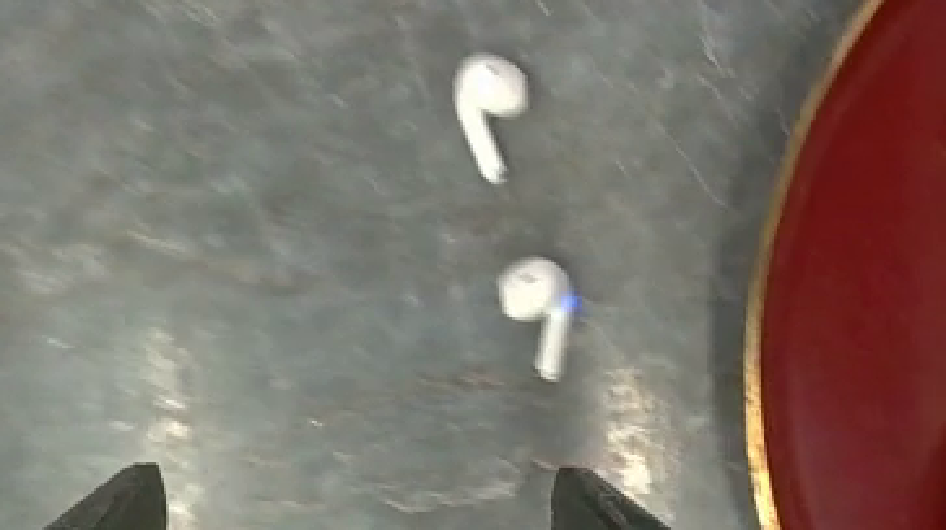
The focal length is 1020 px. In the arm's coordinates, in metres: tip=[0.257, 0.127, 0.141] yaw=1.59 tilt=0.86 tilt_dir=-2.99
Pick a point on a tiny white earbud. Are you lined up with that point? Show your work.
Tiny white earbud: pixel (492, 89)
Spot straight below the gripper: (431, 417)
Offset right in the image ≈ 0.017 m
Offset up in the image ≈ 0.086 m
Image right, in the arm's axes = (cos(yaw), sin(yaw)) = (cos(1.59), sin(1.59)) = (-0.019, 1.000)
Image up, in the arm's axes = (-sin(yaw), cos(yaw)) = (-1.000, -0.019)
Move = offset right × image right + offset up × image up = 0.017 × (-0.019, 1.000) + 0.086 × (-1.000, -0.019) = (-0.086, 0.015) m
Goal = tip + move = (0.257, 0.127) + (-0.086, 0.015) = (0.171, 0.142) m
Distance to move = √((-0.086)² + 0.015²) = 0.087 m
Lined up (within 0.02 m)? 0.087 ≥ 0.02, so no
